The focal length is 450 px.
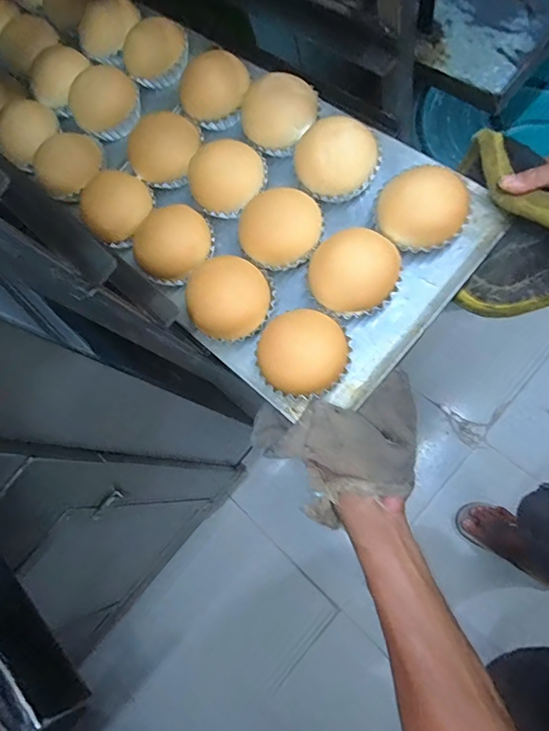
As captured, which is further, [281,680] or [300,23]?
[281,680]

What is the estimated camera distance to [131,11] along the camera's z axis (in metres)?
0.630

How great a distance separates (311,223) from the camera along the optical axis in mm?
505

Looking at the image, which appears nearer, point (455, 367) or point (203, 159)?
point (203, 159)

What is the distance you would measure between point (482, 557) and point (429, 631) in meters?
0.891

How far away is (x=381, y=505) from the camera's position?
0.411 meters

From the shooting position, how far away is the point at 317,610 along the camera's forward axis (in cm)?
122.2

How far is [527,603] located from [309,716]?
0.613 m

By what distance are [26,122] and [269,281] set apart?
16.74 inches

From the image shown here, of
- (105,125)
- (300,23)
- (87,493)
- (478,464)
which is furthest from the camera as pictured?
(478,464)

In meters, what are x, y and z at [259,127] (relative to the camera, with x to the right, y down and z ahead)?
(-0.018, -0.287, 0.546)

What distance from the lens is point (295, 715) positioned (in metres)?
1.166

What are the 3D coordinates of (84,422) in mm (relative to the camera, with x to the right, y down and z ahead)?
(-445, 133, 1060)

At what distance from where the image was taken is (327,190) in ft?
1.666

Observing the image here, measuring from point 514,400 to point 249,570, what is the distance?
875 mm

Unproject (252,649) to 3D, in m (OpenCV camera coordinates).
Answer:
(-0.062, 0.787, 1.255)

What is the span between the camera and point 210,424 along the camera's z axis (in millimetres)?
1236

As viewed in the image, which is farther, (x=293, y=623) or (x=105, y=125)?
(x=293, y=623)

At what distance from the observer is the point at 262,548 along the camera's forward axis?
1.283 metres

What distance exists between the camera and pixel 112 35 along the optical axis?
63.6 centimetres

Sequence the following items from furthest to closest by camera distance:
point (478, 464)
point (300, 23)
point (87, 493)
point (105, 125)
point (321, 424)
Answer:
1. point (478, 464)
2. point (87, 493)
3. point (105, 125)
4. point (300, 23)
5. point (321, 424)

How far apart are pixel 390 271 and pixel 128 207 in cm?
32.3

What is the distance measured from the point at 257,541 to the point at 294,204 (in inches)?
40.97
